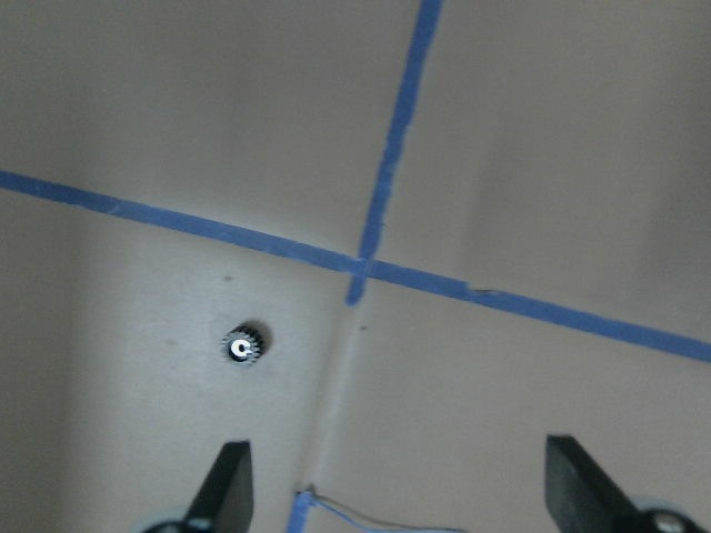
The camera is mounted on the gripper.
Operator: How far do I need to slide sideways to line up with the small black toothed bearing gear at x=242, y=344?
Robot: left by 7.6 centimetres
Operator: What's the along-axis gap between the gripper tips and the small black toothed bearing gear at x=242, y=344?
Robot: 12.7 centimetres
